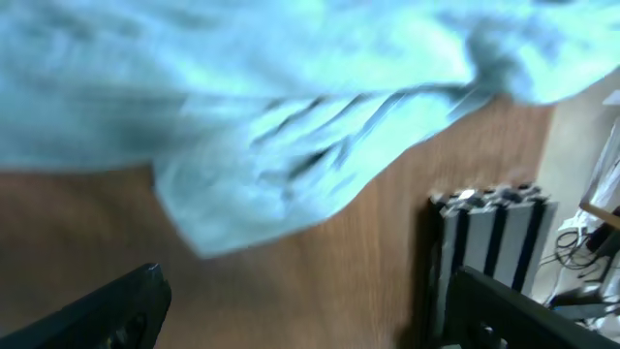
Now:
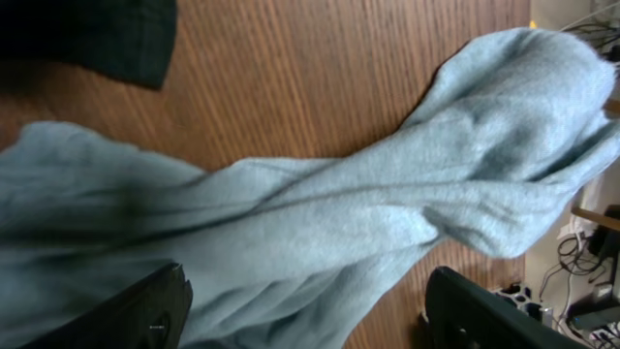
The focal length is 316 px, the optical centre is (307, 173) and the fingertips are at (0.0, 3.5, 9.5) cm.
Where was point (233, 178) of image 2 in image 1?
out of view
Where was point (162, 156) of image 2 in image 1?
out of view
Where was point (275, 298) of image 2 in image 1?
[311, 124]
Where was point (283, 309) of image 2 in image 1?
[316, 142]
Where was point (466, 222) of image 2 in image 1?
[508, 49]
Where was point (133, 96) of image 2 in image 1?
out of view
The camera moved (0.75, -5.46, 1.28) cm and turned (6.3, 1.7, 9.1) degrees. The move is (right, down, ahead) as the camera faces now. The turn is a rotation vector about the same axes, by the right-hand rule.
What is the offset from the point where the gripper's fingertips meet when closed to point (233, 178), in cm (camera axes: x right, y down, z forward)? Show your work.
Same point in image 1: out of view, so can't triangulate
Estimated depth ≈ 11.2 cm
Right of the camera = (x − centre x) × depth / focal length = (233 − 307) × 11.2 / 316 = -2.6 cm
Down from the camera = (y − centre y) × depth / focal length = (178 − 173) × 11.2 / 316 = 0.2 cm
Offset = (right, down, depth) − fingertips = (-2.6, 0.2, 11.2) − (0.0, 3.5, 9.5) = (-2.6, -3.3, 1.7) cm
Between the fingers? no
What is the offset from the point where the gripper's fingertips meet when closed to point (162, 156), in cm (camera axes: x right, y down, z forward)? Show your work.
Same point in image 1: out of view, so can't triangulate
Estimated depth ≈ 11.0 cm
Right of the camera = (x − centre x) × depth / focal length = (162 − 307) × 11.0 / 316 = -5.0 cm
Down from the camera = (y − centre y) × depth / focal length = (156 − 173) × 11.0 / 316 = -0.6 cm
Offset = (right, down, depth) − fingertips = (-5.0, -0.6, 11.0) − (0.0, 3.5, 9.5) = (-5.0, -4.1, 1.5) cm
Between the fingers? no
